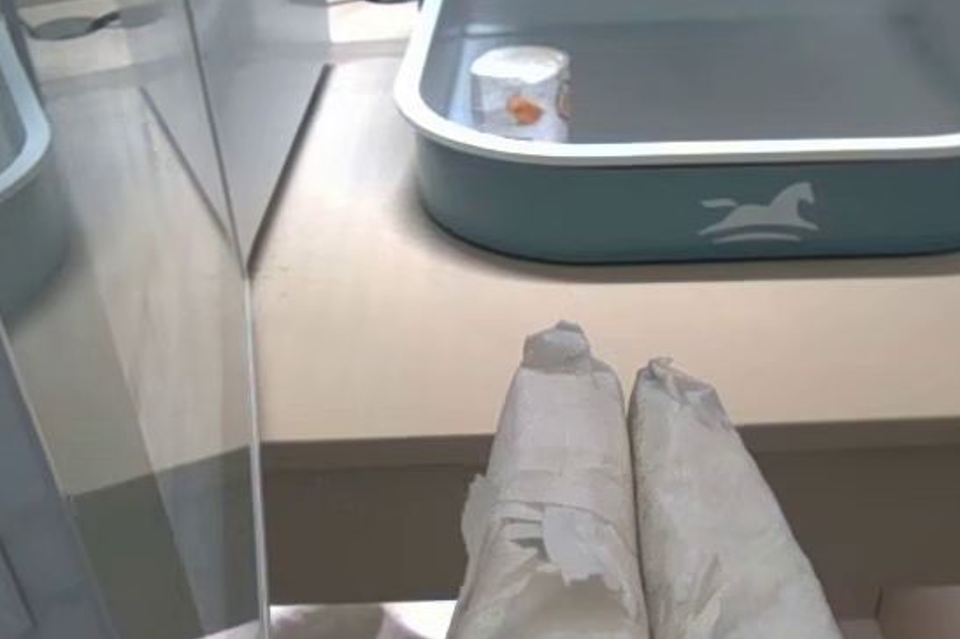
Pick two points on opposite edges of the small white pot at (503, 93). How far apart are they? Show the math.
Physical size ≈ 5.1 cm
Endpoints: (467, 93), (567, 93)
Size in pixels = 567 − 467 = 100 px
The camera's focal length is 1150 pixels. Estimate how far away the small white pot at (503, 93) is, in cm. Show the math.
Distance from the camera = focal length × physical size / size in pixels = 1150 × 5.1 / 100 = 58.6 cm
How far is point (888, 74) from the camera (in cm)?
72.7
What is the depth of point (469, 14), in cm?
78.2
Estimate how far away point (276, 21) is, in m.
0.604
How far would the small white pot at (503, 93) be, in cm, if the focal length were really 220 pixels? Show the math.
Distance from the camera = focal length × physical size / size in pixels = 220 × 5.1 / 100 = 11.2 cm
